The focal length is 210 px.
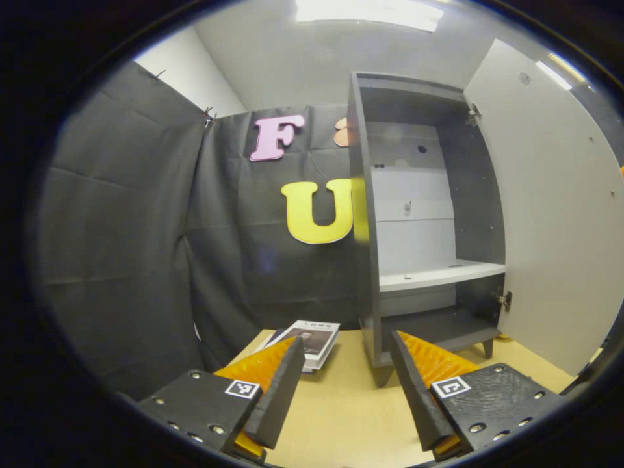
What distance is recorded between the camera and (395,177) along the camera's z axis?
0.706 m

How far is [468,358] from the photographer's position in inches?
15.60

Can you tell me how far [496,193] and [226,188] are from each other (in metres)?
1.151

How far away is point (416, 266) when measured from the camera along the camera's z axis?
678mm

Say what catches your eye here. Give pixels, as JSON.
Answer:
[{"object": "wooden table", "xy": [347, 422]}]

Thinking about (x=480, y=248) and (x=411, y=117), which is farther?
(x=411, y=117)

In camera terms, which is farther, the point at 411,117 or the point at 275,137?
the point at 275,137

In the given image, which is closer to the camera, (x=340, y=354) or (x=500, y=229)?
(x=500, y=229)

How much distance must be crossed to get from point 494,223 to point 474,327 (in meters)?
0.358

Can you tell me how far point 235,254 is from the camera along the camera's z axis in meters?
0.986

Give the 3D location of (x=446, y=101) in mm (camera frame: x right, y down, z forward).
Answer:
(426, -521, 449)

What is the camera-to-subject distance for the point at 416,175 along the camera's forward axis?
2.282ft

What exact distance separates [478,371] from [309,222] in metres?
0.927

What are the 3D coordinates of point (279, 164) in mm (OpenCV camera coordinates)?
(-180, -406, 1021)

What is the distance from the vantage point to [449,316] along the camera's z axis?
0.544m

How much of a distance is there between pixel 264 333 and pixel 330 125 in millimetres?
1312

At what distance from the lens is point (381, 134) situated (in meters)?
0.723

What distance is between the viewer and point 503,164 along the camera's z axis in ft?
1.106
